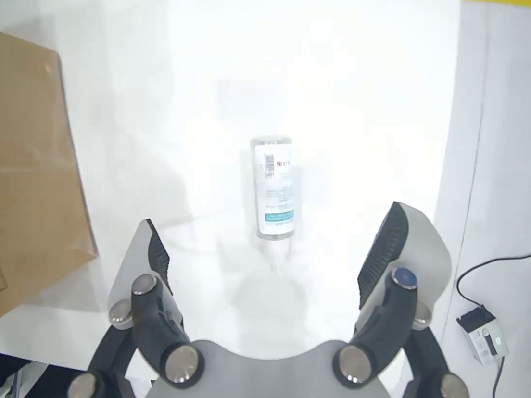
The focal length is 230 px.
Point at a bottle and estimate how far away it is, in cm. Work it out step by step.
Location: (272, 186)
Endpoints: (255, 202), (293, 199)
Apparent span = √((293 − 255)² + (202 − 199)²) = 38 px
Physical span ≈ 3.6 cm
Depth = focal length × physical span / apparent span = 230 × 3.6 / 38 = 21.8 cm
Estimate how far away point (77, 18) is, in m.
0.22
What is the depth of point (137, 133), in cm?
24.4
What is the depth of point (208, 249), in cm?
27.4
